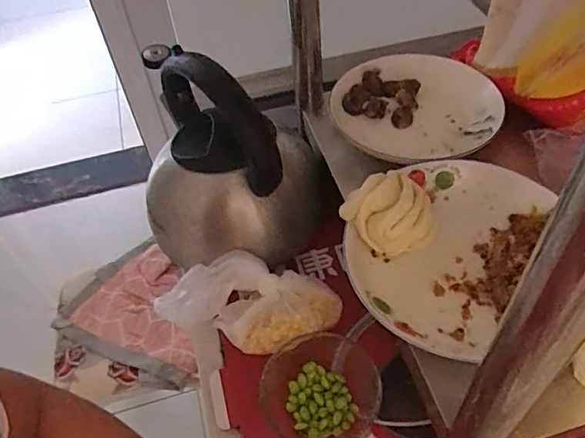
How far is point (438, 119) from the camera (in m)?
0.583
